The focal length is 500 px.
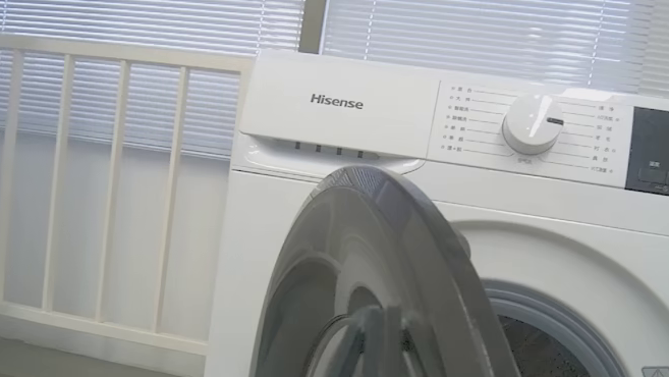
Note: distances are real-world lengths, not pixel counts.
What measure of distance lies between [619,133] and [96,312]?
126.9 centimetres

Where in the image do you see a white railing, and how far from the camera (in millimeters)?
(56, 190), 1339 millimeters

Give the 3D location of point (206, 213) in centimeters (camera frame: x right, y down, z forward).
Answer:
(-31.8, 6.7, 128.1)

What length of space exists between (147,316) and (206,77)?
62.1cm

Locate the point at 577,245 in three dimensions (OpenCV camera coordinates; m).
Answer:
(0.213, 0.048, 0.415)

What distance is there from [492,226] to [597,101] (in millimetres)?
147

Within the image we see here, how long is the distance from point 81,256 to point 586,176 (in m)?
1.27

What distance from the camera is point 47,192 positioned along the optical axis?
4.484ft

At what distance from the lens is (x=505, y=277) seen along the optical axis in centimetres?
43.0

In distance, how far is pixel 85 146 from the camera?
4.459 feet

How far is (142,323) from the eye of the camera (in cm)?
128.7

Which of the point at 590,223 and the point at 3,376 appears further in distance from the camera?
the point at 3,376

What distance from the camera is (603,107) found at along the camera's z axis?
1.445ft

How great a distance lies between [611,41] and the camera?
3.893ft

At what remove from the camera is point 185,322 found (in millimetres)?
1264

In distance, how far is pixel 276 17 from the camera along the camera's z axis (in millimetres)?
1343

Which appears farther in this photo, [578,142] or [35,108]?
[35,108]
